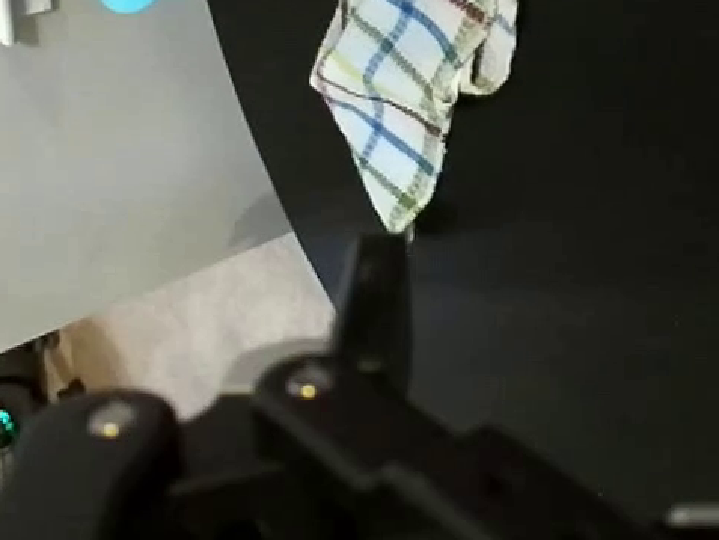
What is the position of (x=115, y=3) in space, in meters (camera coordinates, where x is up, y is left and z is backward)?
(0.111, 0.101, -0.470)

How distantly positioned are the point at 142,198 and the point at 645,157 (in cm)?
62.7

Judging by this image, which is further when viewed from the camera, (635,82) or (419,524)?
(635,82)

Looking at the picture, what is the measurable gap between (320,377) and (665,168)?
0.477m

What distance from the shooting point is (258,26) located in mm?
826

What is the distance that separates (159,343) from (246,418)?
10.734 feet

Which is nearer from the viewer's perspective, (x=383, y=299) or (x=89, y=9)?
(x=383, y=299)

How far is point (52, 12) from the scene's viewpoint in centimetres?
92.4

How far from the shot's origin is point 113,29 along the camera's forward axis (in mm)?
964

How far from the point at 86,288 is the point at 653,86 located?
701 millimetres

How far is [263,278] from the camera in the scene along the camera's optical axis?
2705 millimetres

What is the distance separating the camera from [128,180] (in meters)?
1.065

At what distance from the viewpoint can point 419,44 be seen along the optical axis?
65.5 centimetres

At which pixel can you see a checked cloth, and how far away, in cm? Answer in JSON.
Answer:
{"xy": [413, 35], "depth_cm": 65.7}

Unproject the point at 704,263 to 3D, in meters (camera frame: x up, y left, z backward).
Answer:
(0.003, -0.181, -0.566)

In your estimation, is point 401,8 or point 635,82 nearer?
point 635,82

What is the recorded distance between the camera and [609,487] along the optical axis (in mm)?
690

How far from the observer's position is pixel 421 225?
75.3 cm
